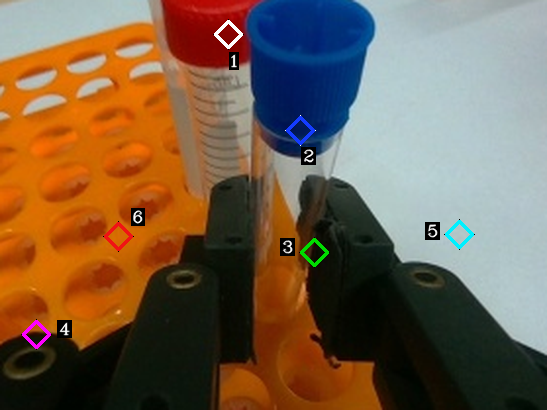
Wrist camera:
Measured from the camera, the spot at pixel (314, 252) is 0.08 metres away.
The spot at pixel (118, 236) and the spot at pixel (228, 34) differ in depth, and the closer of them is the spot at pixel (228, 34).
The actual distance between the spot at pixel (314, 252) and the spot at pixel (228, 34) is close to 0.04 metres.
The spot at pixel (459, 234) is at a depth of 0.19 metres.
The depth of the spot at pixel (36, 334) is 0.06 metres.
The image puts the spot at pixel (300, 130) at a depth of 0.06 metres.
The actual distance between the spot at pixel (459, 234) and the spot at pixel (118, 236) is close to 0.14 metres.
